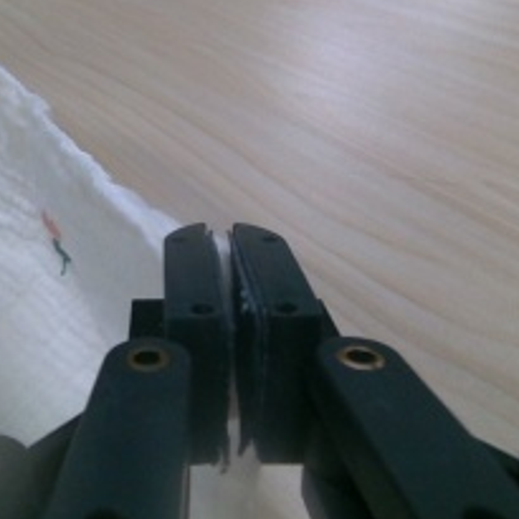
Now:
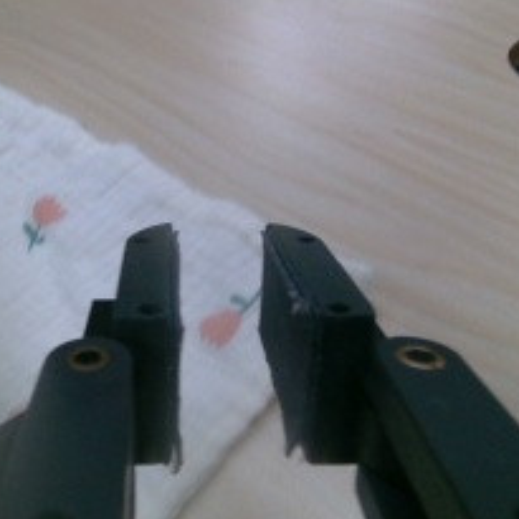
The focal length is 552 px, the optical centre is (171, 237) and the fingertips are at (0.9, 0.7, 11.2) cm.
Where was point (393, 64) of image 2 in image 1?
[482, 104]
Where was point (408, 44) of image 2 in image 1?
[499, 82]
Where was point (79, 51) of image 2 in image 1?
[136, 79]
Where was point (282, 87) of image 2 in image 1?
[355, 126]
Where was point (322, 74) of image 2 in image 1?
[400, 113]
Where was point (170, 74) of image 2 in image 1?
[232, 107]
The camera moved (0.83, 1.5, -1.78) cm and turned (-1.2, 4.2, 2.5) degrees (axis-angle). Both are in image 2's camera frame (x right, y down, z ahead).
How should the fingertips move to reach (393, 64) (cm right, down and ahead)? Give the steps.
Same point in image 1: (482, 104)
Lens distortion: small
Corrected for the turn = (482, 104) rotated by (1.2, -4.2, -2.5) degrees = (426, 85)
Disparity in x = 426 - 393 = 33 px
Pixels from centre = 426 - 171 = 255 px
Depth = (focal length * move right - pixels from centre * move ahead) / disparity = (552 * 0.83 - 255 * (-1.78)) / 33 = (458.16 - (-453.9)) / 33 = 912.06 / 33 = 27.6 cm
Right of the camera = (x - centre x) * depth / focal length = (393 - 171) * 27.6 / 552 = 11.1 cm
Down from the camera = (y - centre y) * depth / focal length = (64 - 237) * 27.6 / 552 = -8.7 cm
Offset = (right, down, depth) - fingertips = (11.1, -8.7, 27.6) - (0.9, 0.7, 11.2) = (10.2, -9.4, 16.4) cm
Between the fingers? no
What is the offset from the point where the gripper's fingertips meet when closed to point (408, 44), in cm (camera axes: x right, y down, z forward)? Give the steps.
Same point in image 1: (499, 82)
Lens distortion: small
Corrected for the turn = (499, 82) rotated by (1.2, -4.2, -2.5) degrees = (441, 63)
Disparity in x = 441 - 408 = 33 px
Pixels from centre = 441 - 171 = 270 px
Depth = (focal length * move right - pixels from centre * move ahead) / disparity = (552 * 0.83 - 270 * (-1.78)) / 33 = (458.16 - (-480.6)) / 33 = 938.76 / 33 = 28.4 cm
Right of the camera ≈ 12.4 cm
Down from the camera ≈ -10.0 cm
Offset = (right, down, depth) - fingertips = (12.4, -10.0, 28.4) - (0.9, 0.7, 11.2) = (11.5, -10.7, 17.2) cm
Between the fingers? no
